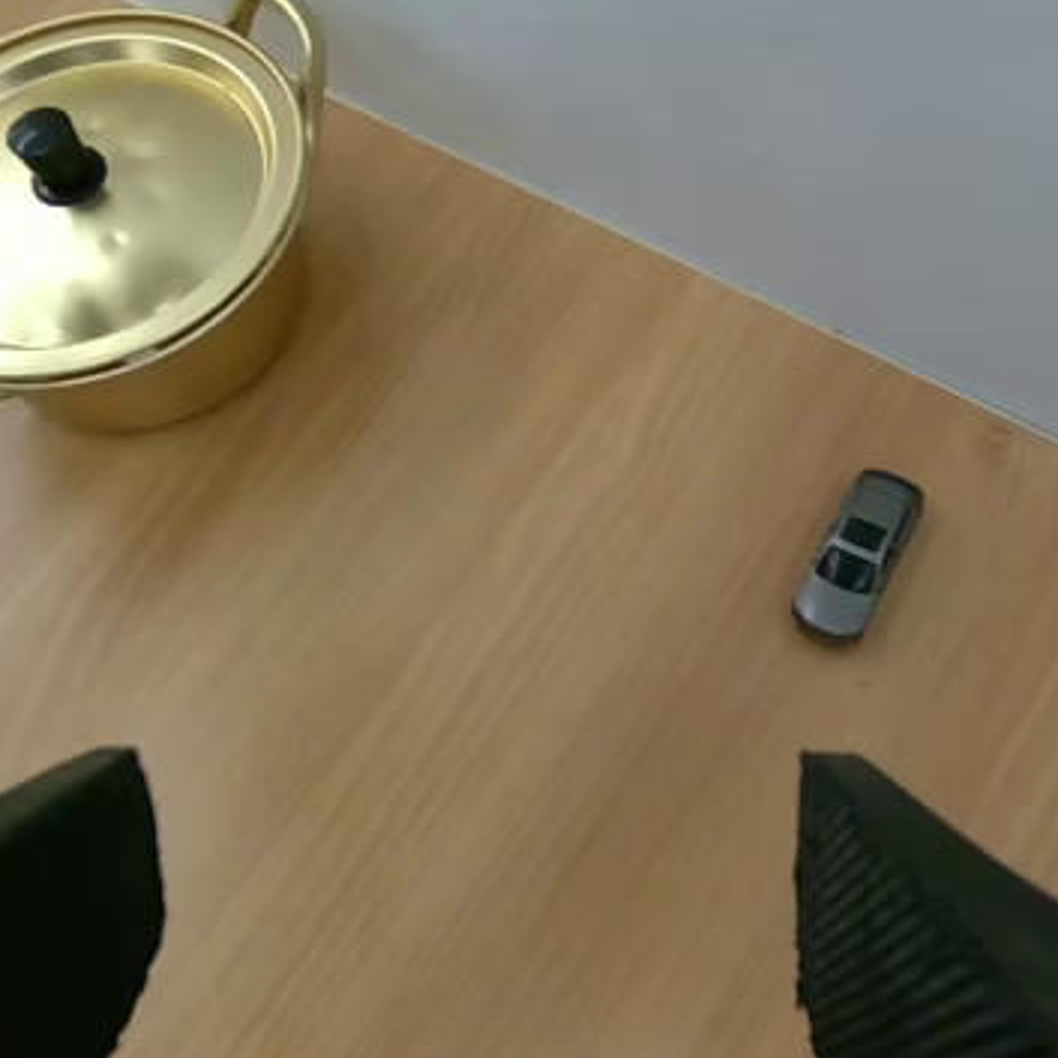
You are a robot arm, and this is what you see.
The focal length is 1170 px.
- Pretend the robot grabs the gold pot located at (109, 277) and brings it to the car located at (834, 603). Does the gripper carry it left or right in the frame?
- Right
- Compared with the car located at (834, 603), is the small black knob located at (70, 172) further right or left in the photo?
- Left
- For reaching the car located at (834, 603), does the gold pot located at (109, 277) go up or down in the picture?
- Down
